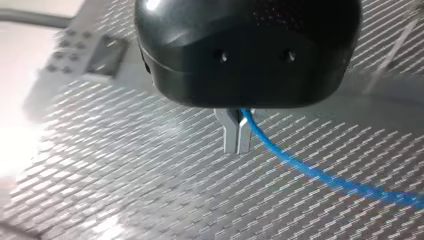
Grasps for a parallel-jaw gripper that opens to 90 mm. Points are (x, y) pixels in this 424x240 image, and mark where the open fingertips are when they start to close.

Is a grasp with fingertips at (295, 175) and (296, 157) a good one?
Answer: Yes

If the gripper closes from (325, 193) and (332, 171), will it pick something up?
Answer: Yes

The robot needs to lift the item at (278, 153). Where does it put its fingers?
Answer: [[306, 183], [313, 163]]

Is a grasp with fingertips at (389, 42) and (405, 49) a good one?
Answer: Yes

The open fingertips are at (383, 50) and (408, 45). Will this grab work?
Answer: Yes

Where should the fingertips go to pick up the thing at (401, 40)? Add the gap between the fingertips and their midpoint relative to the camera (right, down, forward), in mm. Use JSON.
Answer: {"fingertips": [[389, 42], [405, 50]], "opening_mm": 29, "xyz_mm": [316, -145, 530]}

